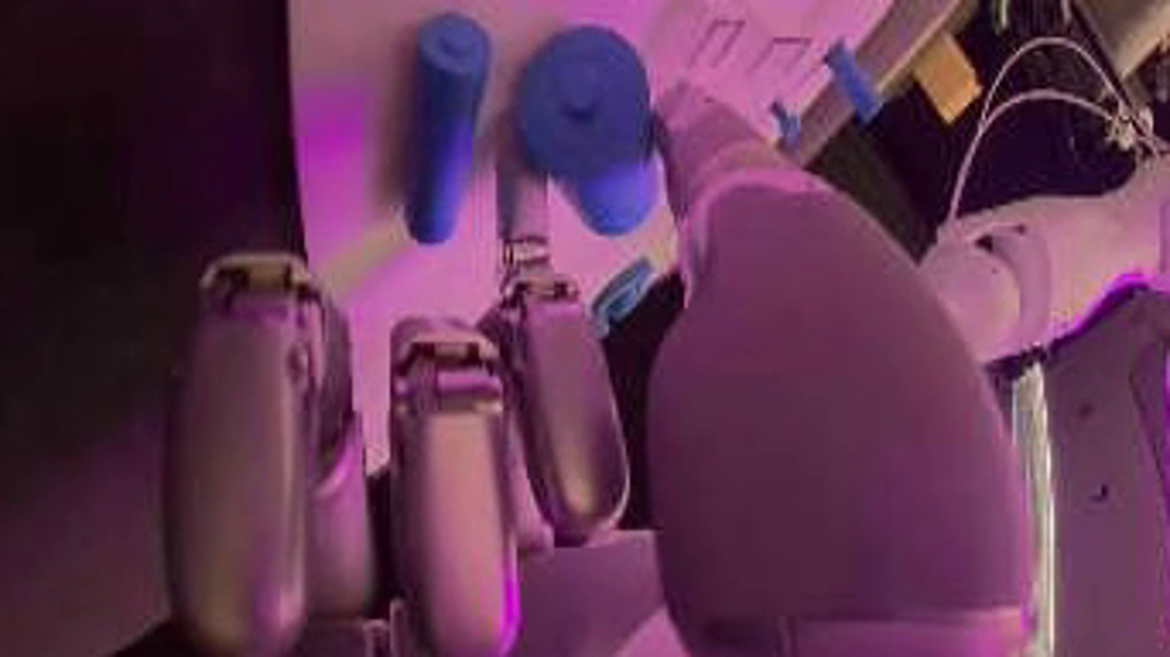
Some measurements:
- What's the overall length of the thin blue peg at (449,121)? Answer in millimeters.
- 47 millimeters
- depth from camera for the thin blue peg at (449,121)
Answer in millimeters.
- 82 millimeters
